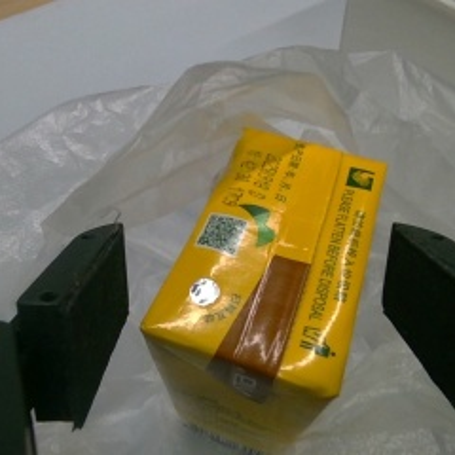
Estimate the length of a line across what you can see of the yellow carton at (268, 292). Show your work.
True size ≈ 3.9 cm
Opposite edges: (173, 268), (355, 314)
Apparent size = sqrt((355 - 173)^2 + (314 - 268)^2) = 188 px
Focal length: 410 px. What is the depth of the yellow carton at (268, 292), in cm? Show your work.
Distance from the camera = focal length * true size / apparent size = 410 * 3.9 / 188 = 8.5 cm
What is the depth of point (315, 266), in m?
0.089
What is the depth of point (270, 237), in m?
0.093
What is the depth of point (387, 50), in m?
0.253
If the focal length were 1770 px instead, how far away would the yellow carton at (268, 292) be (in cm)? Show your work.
Distance from the camera = focal length * true size / apparent size = 1770 * 3.9 / 188 = 36.7 cm
